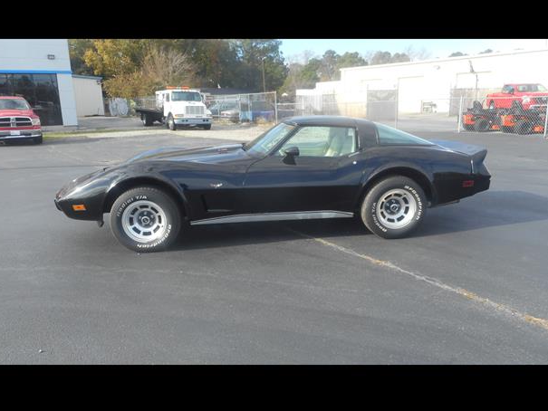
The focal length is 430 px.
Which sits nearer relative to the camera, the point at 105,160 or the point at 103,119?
the point at 105,160

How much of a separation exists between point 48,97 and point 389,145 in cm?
2404

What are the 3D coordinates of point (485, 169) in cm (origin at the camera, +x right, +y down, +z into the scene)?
(261, -44, 530)

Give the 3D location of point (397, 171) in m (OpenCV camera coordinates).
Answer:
(1.44, -0.40, 5.00)

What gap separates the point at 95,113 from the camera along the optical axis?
4304 centimetres

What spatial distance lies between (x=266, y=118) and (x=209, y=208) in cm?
2335

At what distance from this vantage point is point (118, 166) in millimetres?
4849

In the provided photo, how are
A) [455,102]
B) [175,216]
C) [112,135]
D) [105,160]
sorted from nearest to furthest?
[175,216] → [105,160] → [112,135] → [455,102]

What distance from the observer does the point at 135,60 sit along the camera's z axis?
158 feet

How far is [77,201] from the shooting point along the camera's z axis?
456 cm

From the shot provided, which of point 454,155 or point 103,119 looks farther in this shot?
point 103,119

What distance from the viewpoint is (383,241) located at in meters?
5.04

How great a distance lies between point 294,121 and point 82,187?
2507 millimetres

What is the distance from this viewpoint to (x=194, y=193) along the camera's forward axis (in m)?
4.61

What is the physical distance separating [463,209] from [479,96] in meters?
25.7

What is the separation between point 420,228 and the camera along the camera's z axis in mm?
5462

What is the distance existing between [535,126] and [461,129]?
3.17 m

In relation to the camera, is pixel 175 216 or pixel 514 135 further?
pixel 514 135

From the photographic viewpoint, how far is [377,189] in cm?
495

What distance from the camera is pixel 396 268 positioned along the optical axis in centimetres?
423

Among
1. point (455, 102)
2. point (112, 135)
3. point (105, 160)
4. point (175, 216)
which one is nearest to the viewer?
point (175, 216)

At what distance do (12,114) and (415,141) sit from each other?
1560 centimetres

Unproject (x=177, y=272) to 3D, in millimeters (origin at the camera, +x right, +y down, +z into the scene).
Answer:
(-927, 643, 4181)
